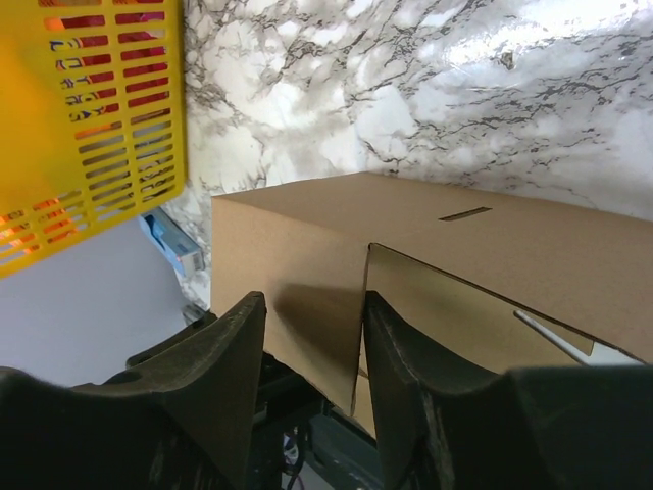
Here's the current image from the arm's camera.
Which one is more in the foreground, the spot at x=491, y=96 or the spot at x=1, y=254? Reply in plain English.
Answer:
Comparing how far the spot at x=491, y=96 and the spot at x=1, y=254 are from the camera, the nearer is the spot at x=491, y=96.
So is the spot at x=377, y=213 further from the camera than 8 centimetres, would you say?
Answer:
Yes
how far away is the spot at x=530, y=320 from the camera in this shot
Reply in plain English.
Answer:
The distance from the camera to the spot at x=530, y=320 is 19.7 centimetres.
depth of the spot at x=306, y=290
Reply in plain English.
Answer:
By my estimate, the spot at x=306, y=290 is 14.4 centimetres from the camera.
